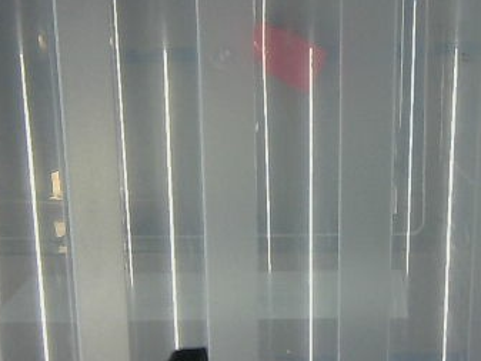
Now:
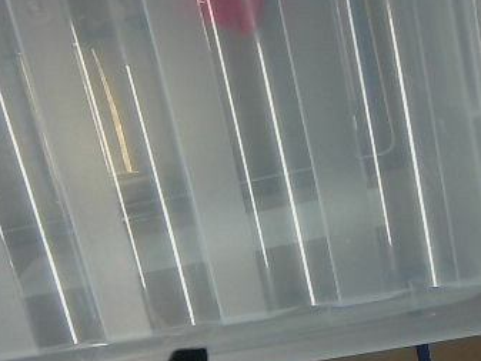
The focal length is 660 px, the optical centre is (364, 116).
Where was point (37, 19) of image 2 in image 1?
[82, 31]
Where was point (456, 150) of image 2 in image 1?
out of view
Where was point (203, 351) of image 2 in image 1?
on the gripper
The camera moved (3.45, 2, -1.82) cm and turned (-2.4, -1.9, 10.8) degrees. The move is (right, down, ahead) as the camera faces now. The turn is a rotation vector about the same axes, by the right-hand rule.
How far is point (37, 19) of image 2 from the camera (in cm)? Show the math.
Same point in image 1: (82, 31)
Lens distortion: small
Corrected for the turn = (82, 31) rotated by (2.4, 1.9, -10.8) degrees = (93, 56)
Disparity in x = 93 - 37 = 56 px
Pixels from centre = 93 - 364 = -271 px
Depth = (focal length × move right - pixels from centre × move ahead) / disparity = (660 × 3.45 - (-271) × (-1.82)) / 56 = (2277 - 493.22) / 56 = 1783.78 / 56 = 31.9 cm
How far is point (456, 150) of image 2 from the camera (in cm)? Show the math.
Same point in image 1: out of view, so can't triangulate
Depth by eye ≈ 33.0 cm
